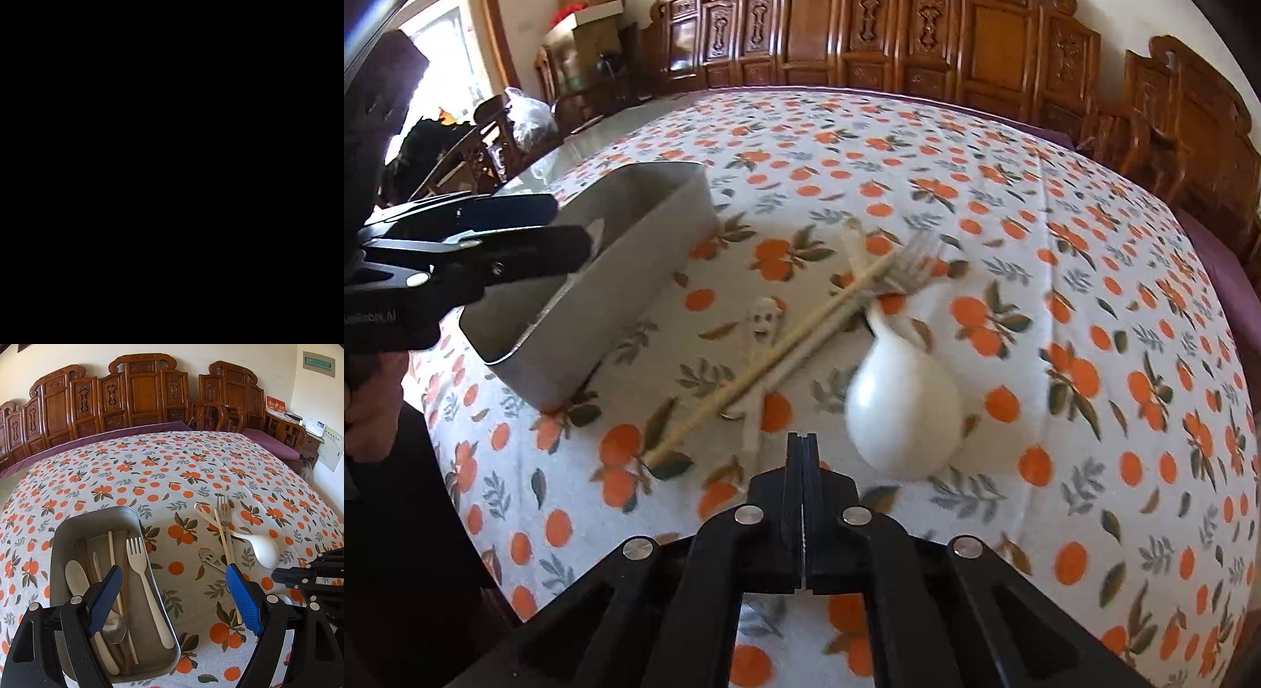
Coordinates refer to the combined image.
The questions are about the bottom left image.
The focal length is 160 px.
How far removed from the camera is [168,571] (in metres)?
0.211

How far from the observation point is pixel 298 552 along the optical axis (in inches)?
8.97

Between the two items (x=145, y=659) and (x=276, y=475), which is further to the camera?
(x=276, y=475)

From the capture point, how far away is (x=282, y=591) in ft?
0.592

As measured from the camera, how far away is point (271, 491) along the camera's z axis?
1.155ft

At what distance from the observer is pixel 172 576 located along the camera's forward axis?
0.206 metres

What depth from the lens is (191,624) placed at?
0.526ft

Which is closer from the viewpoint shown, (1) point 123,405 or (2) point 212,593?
(2) point 212,593

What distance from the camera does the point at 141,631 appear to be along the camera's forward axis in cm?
15.1

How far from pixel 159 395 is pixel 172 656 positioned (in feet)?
4.602

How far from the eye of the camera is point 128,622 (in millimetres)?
158

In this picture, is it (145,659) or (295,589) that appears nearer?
(145,659)

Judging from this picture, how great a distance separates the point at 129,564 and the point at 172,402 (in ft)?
4.205

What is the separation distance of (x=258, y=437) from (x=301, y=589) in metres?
1.207

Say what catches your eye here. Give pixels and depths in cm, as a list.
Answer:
- pale fork (145,582): 19.1 cm
- steel spoon (114,628): 13.2 cm
- pale spoon (77,579): 17.5 cm
- metal tray (54,556): 16.3 cm
- counter (148,470): 38.8 cm
- single light chopstick (111,551): 22.1 cm

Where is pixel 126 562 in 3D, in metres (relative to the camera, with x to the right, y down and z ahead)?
(-0.062, 0.064, 0.213)

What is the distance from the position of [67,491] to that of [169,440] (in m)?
0.387

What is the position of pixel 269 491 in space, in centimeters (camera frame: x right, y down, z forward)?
(24.1, -6.5, 35.2)
